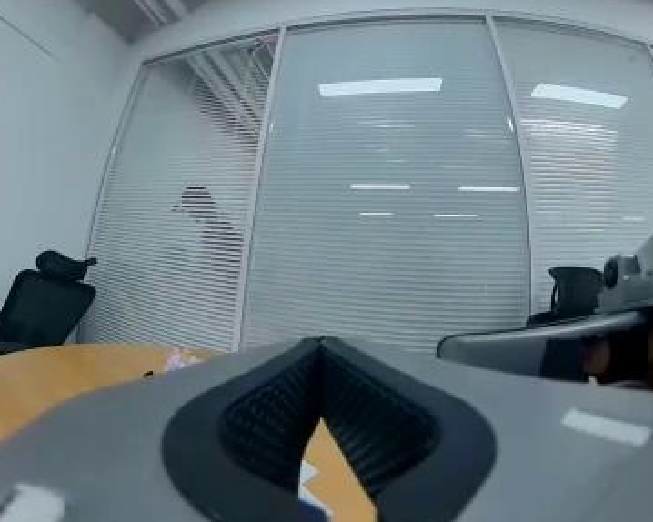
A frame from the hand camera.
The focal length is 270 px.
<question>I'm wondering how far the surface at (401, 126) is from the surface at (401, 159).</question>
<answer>0.150 meters</answer>
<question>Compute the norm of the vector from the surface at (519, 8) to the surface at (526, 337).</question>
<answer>1.799 meters</answer>
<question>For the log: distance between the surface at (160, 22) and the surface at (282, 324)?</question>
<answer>2.216 meters</answer>
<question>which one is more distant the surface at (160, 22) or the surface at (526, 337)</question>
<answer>The surface at (160, 22)</answer>
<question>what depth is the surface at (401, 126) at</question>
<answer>1.014 meters</answer>
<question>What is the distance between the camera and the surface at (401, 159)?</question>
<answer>1.010 meters</answer>
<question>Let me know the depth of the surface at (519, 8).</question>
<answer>0.885 meters</answer>
